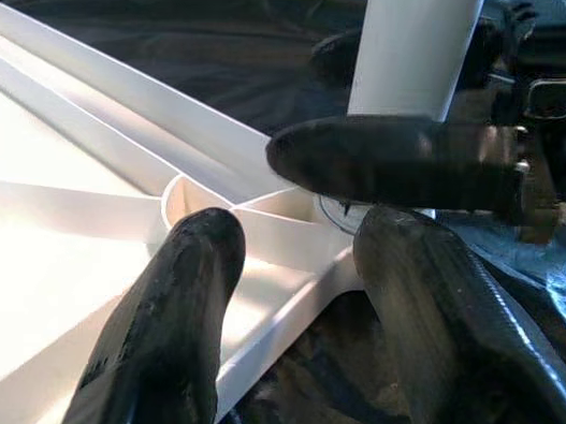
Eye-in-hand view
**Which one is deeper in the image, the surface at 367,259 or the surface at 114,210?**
the surface at 114,210

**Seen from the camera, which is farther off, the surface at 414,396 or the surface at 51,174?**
the surface at 51,174

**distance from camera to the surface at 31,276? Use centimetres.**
roughly 18 cm

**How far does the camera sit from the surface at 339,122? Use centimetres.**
roughly 13 cm

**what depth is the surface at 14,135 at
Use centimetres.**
roughly 28 cm

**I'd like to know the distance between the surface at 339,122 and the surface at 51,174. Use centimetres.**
roughly 19 cm

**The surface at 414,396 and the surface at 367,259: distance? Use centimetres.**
roughly 3 cm

